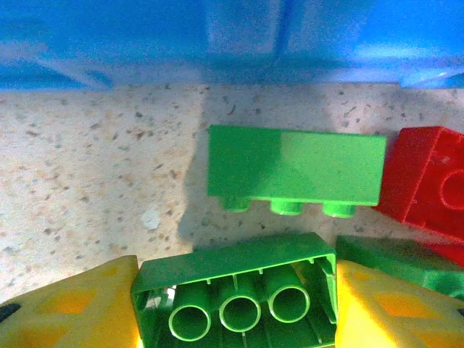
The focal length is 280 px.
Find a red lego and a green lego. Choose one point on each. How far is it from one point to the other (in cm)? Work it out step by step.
Red lego: at (423, 181), depth ≈ 8.8 cm
Green lego: at (288, 168), depth ≈ 7.5 cm
Gap in the image plane ≈ 4.5 cm
Depth gap = 8.8 - 7.5 = 1.3 cm
Straight-line distance = √(gap in the image plane² + depth gap²) = √(4.5² + 1.3²) = 4.7 cm
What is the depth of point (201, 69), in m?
0.062
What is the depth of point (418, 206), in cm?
8.9
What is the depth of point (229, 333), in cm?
9.4
